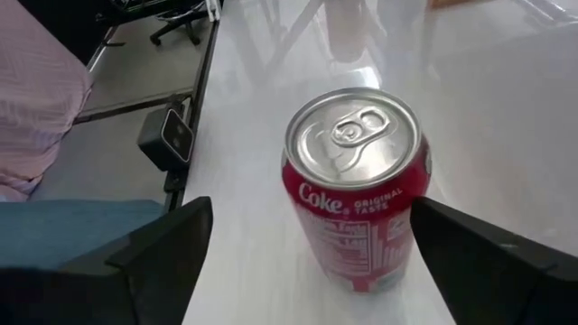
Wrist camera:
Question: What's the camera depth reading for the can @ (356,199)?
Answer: 4.3 inches

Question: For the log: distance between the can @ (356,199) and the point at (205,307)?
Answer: 6.7 inches

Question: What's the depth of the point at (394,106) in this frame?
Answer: 4.8 inches

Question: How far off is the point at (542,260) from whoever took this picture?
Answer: 2.5 inches

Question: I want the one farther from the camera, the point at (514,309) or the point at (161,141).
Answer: The point at (161,141)

